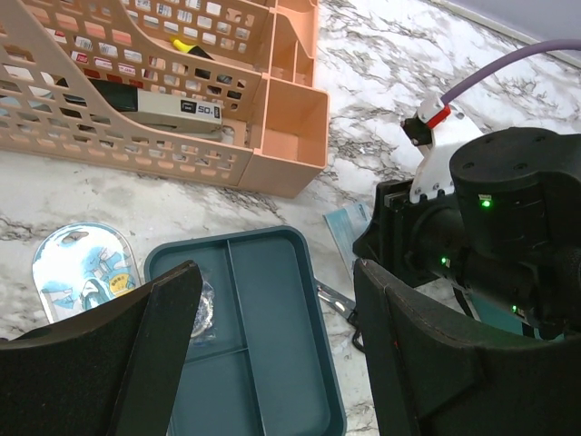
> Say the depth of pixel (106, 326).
Roughly 7.9 centimetres from the viewpoint.
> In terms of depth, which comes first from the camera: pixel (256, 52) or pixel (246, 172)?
Looks like pixel (246, 172).
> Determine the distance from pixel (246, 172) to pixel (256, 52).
Looks like 15.9 centimetres.
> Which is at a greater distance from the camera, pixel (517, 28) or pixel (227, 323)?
Pixel (517, 28) is the more distant one.
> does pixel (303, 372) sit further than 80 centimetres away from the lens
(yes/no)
No.
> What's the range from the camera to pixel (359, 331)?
About 39.0 centimetres from the camera.
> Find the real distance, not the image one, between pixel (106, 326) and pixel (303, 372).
About 31.2 centimetres.
